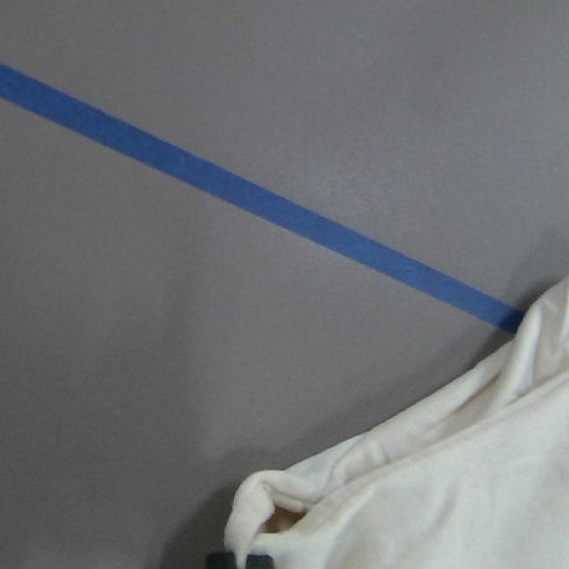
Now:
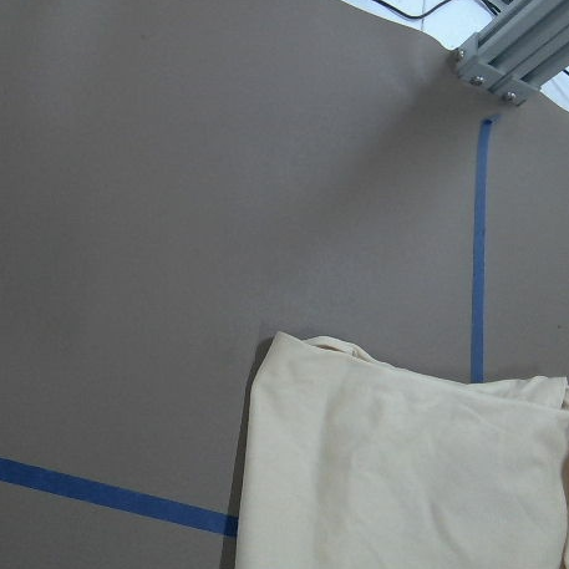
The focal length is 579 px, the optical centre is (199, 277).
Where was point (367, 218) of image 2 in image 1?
out of view
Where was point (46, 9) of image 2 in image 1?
out of view
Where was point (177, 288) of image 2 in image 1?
out of view
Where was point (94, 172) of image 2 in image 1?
out of view
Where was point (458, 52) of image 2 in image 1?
out of view
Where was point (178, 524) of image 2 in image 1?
[348, 256]
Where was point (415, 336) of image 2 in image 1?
out of view
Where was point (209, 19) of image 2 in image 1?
out of view
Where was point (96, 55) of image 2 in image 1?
out of view
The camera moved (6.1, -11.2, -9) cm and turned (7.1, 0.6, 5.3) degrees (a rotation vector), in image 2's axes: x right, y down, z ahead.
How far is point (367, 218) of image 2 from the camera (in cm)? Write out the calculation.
Match in image 1: out of view, so can't triangulate
Estimated depth ~ 39.9 cm
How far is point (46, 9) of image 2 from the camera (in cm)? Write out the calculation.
Match in image 1: out of view, so can't triangulate
Estimated depth ~ 36.9 cm
